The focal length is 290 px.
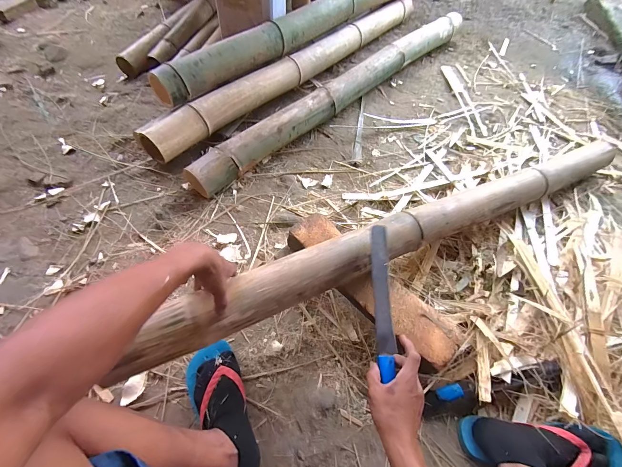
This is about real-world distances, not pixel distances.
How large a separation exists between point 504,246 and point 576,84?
1.339 meters

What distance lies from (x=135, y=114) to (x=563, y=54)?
2.266 m

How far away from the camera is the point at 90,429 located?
11.27 inches

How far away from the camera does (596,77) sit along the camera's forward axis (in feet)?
5.282

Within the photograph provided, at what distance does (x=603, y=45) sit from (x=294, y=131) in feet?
6.878

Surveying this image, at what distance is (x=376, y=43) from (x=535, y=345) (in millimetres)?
1488

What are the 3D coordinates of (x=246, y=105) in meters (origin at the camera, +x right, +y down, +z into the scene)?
(-0.225, -0.445, 0.991)

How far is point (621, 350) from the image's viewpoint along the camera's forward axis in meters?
0.642

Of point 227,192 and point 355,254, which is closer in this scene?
point 355,254

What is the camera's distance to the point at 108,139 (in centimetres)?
99.1

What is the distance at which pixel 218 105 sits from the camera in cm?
89.7

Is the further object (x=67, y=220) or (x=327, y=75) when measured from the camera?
(x=327, y=75)

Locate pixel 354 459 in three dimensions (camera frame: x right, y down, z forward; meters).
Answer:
(0.088, 0.459, 0.580)

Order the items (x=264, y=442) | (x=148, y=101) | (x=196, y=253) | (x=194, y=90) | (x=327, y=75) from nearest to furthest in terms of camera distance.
(x=196, y=253) → (x=264, y=442) → (x=194, y=90) → (x=148, y=101) → (x=327, y=75)

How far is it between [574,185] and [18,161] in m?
1.899

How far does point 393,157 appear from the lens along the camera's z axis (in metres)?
1.046

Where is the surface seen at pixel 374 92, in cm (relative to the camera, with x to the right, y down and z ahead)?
(27.8, -62.1, 126.5)

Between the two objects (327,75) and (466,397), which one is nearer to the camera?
(466,397)

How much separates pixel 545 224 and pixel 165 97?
3.996 feet

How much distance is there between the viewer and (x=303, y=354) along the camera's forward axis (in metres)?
0.677

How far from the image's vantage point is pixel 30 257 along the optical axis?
28.82 inches

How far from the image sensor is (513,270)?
75.9cm

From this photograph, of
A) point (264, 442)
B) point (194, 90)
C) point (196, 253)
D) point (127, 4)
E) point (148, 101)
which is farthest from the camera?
point (127, 4)
